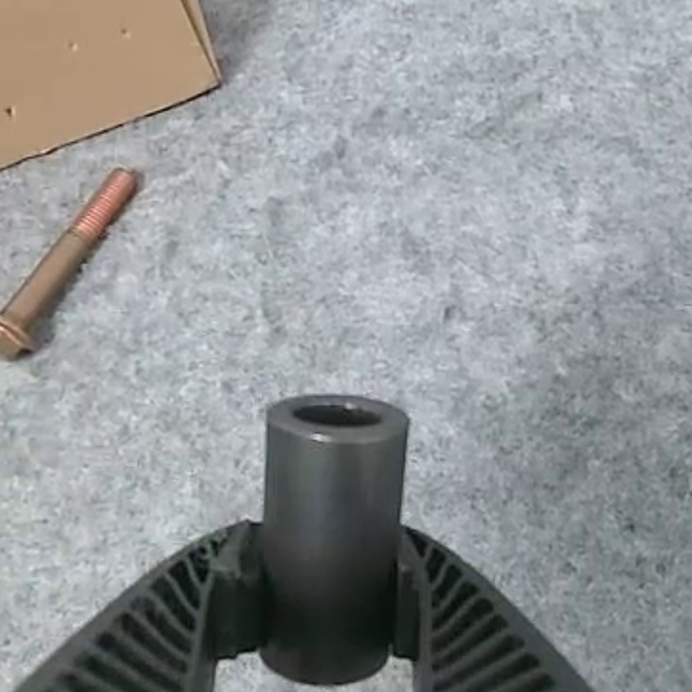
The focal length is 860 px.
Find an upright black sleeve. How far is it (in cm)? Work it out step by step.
Position in the image: (331, 524)
Edge pixels: (323, 685), (338, 397)
Span in pixels = √((338 − 323)² + (685 − 397)²) = 288 px
Real span ≈ 4.2 cm
Distance from the camera = focal length × real span ÷ span in pixels = 860 × 4.2 ÷ 288 = 12.5 cm
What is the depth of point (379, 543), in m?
0.122
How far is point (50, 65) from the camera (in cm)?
27.4
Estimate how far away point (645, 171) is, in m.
0.273
